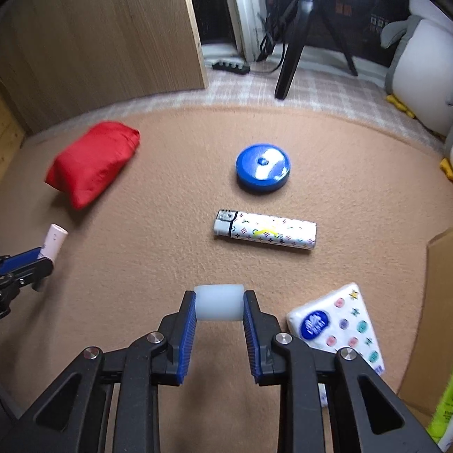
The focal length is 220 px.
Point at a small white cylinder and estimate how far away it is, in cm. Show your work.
Position in the image: (218, 302)
Edge pixels: (219, 284), (219, 320)
Apparent size = 320 - 284 = 36 px
True size ≈ 2.0 cm
Depth = focal length · true size / apparent size = 220 · 2.0 / 36 = 12.2 cm
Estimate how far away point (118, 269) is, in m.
0.191
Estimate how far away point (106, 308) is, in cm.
18.1
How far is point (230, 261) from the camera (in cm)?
17.4
